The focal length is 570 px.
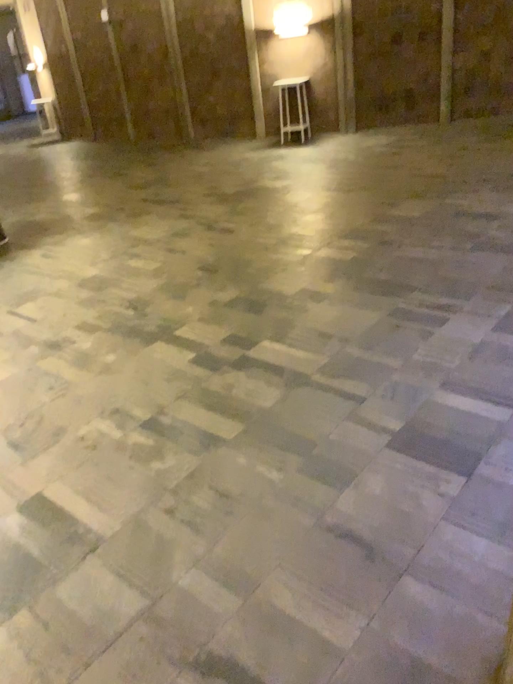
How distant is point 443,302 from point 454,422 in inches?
65.0

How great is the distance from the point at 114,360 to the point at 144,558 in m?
2.01

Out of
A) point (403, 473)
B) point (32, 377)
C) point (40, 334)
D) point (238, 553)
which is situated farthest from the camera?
point (40, 334)

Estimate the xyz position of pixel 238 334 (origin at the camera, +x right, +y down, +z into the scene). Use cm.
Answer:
(-14, 0, 445)

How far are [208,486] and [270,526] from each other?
44 centimetres

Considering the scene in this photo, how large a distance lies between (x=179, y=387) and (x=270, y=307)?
1.30 metres

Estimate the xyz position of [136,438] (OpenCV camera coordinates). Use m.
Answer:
(-0.71, 0.62, 3.38)

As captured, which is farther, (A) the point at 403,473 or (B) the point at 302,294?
(B) the point at 302,294

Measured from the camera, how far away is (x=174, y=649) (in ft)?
7.00

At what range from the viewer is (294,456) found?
10.1ft

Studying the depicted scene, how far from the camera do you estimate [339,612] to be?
2.21 meters

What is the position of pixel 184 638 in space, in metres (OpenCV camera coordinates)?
(-0.27, 1.16, 2.17)

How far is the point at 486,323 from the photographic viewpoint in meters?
4.16

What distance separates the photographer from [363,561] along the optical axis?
2406 mm

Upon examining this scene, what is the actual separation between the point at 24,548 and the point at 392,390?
2.22 m

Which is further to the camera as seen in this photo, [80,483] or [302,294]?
[302,294]

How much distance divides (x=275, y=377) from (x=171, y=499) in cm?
124

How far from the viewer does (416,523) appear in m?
2.55

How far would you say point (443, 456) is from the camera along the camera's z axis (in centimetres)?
292

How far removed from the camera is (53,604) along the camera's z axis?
7.86ft

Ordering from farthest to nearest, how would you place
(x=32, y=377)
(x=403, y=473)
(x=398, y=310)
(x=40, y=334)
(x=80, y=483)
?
(x=40, y=334)
(x=398, y=310)
(x=32, y=377)
(x=80, y=483)
(x=403, y=473)

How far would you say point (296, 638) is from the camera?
2127mm

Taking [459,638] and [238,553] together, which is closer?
[459,638]
